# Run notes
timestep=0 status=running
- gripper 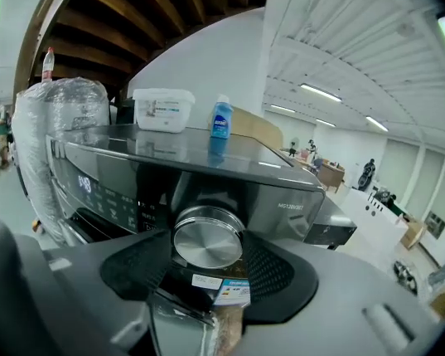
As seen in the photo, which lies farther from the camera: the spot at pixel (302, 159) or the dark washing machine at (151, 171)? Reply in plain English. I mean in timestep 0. The spot at pixel (302, 159), I'd say.
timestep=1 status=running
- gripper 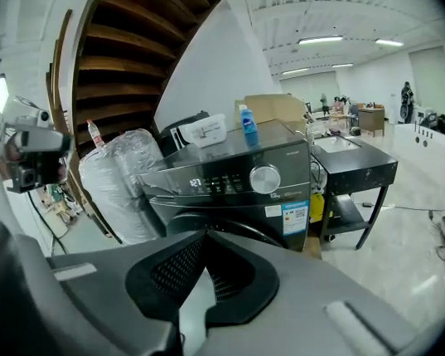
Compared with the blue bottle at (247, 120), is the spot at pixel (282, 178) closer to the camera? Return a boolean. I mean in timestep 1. true
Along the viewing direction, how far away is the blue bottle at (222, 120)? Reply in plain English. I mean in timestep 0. 30.5 centimeters, roughly.
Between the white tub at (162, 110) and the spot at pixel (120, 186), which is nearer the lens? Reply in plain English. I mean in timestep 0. The spot at pixel (120, 186) is the nearer one.
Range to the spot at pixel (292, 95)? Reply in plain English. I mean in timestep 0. 369.0 centimeters from the camera.
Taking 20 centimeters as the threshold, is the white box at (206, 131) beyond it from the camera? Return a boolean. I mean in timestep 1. true
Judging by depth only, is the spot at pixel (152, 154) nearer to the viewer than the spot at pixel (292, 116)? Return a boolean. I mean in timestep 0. true
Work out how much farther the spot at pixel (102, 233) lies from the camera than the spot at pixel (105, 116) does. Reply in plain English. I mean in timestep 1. Approximately 37.5 centimeters.
